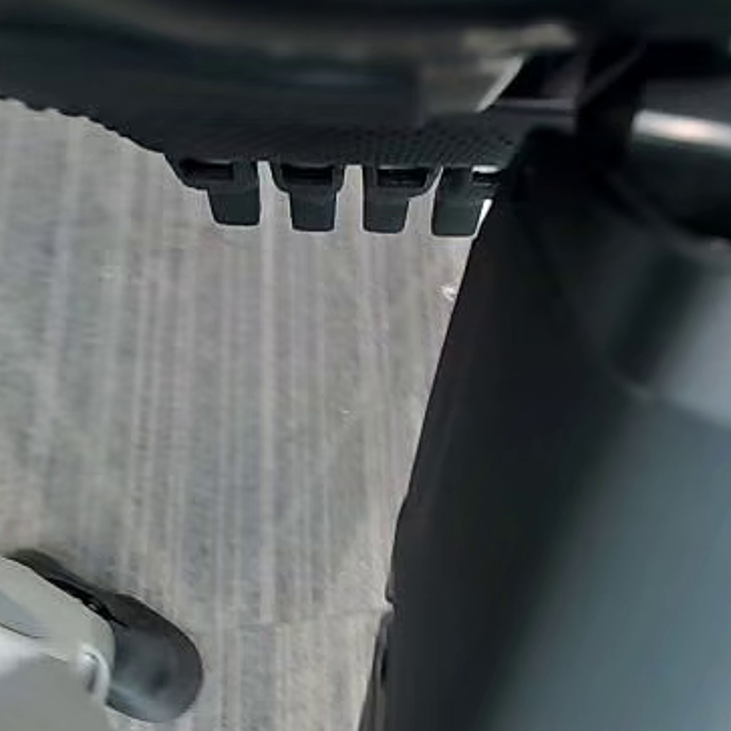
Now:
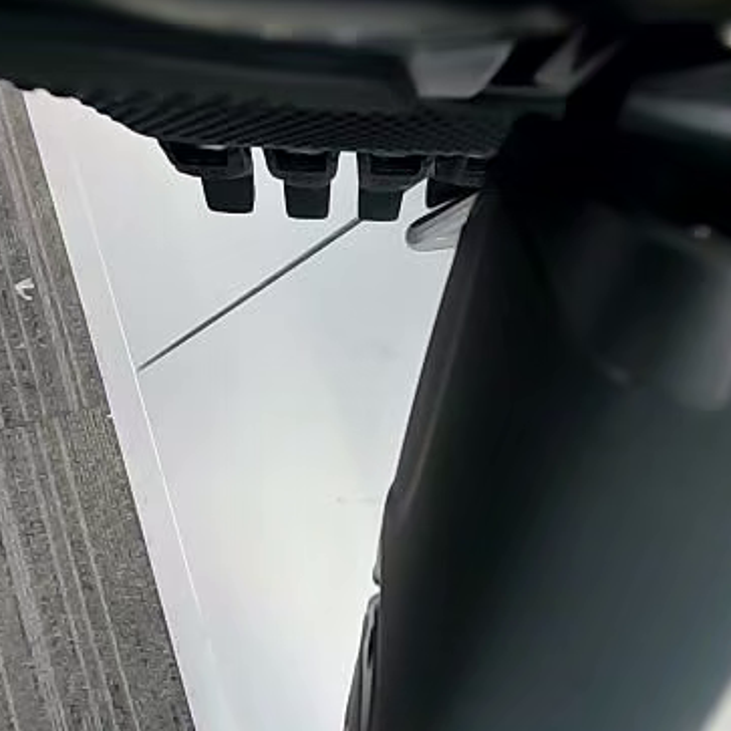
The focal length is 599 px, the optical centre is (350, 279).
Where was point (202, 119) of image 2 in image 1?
on the gripper
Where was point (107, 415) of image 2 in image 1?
hidden
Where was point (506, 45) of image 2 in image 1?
on the gripper
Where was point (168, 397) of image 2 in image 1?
hidden
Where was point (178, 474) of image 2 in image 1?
hidden
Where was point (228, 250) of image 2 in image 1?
out of view
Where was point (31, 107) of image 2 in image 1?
hidden
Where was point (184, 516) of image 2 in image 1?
hidden
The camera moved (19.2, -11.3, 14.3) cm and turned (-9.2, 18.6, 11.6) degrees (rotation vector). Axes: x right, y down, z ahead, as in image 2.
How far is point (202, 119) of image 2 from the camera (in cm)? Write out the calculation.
In image 1: it moves with the camera, so can't triangulate
Estimated depth ~ 6.8 cm
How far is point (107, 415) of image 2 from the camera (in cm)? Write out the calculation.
In image 1: hidden, so can't triangulate
Estimated depth ~ 59.8 cm
